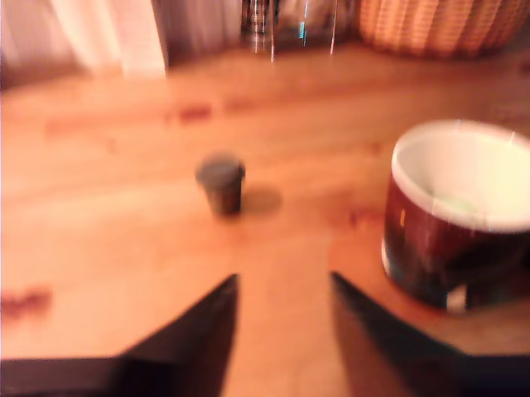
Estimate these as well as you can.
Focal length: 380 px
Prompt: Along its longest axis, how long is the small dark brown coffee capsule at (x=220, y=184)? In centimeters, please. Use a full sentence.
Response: The physical length of the small dark brown coffee capsule at (x=220, y=184) comes to roughly 4.7 cm.

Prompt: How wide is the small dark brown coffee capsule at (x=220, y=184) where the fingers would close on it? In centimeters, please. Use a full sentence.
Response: The real width of the small dark brown coffee capsule at (x=220, y=184) is roughly 2.9 cm.

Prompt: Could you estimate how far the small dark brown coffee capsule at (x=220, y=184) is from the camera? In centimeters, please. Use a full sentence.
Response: The range from the camera to the small dark brown coffee capsule at (x=220, y=184) is 25.6 cm.

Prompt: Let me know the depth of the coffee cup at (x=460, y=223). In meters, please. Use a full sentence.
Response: In camera coordinates, the coffee cup at (x=460, y=223) has a depth of 0.171 m.

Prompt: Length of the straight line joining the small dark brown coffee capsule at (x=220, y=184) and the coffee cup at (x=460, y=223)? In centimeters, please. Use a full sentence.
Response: As the crow flies, the small dark brown coffee capsule at (x=220, y=184) to the coffee cup at (x=460, y=223) is 14.7 cm.

